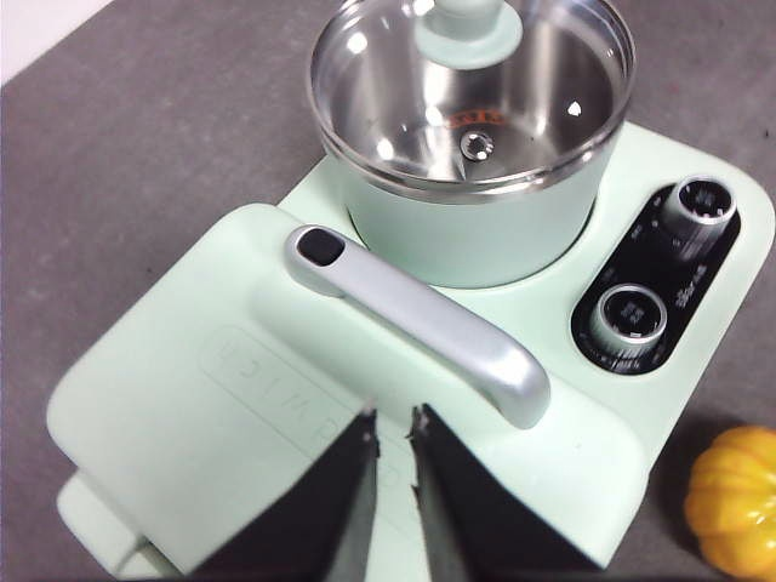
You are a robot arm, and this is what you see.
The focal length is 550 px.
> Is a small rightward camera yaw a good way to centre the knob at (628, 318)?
Yes
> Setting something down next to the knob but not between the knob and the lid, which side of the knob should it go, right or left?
Right
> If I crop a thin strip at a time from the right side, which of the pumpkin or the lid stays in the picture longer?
The lid
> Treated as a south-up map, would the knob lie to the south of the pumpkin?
Yes
